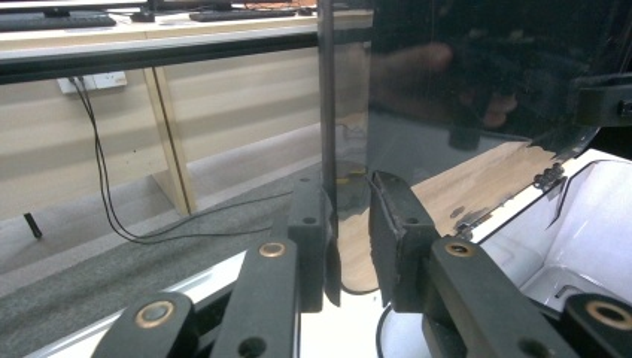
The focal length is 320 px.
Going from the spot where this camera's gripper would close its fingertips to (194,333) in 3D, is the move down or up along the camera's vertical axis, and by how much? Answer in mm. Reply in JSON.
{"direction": "down", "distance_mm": 20}

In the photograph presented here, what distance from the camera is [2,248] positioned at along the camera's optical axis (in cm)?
121.9

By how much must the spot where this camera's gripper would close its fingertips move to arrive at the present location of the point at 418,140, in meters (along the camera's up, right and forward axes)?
(0.021, 0.027, 0.004)

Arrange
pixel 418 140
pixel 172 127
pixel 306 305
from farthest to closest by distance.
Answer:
pixel 172 127 > pixel 418 140 > pixel 306 305

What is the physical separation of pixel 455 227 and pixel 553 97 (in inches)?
3.87

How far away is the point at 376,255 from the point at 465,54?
0.264 ft

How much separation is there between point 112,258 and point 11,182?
15.70 inches

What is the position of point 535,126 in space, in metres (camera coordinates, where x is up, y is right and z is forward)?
(0.030, 0.124, 0.181)

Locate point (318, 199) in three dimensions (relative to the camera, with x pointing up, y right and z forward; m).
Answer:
(-0.005, 0.000, 0.087)

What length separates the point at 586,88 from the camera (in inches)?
7.68

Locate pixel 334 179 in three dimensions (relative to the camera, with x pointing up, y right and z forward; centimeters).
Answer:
(0.0, 0.5, 9.5)

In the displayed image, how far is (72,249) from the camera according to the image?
1224 millimetres

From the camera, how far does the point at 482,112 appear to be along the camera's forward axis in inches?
5.75

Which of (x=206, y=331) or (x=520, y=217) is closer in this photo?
(x=206, y=331)

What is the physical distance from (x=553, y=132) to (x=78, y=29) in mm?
1303

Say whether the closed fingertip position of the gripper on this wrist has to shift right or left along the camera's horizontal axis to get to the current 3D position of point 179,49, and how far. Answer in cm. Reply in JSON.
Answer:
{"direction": "left", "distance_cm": 33.0}

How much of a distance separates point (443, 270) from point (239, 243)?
1.278 meters

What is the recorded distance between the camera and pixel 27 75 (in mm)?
609

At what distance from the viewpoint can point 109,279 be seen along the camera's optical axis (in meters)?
1.110

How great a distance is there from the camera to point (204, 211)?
142.9 cm

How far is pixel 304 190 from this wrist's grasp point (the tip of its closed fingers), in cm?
2.5

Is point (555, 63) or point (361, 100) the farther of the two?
point (555, 63)

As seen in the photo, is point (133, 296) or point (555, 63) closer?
point (555, 63)

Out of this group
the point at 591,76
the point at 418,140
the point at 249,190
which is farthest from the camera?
the point at 249,190

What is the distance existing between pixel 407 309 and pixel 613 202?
22.7 cm

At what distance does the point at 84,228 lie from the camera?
4.322 ft

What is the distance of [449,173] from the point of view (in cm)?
14.6
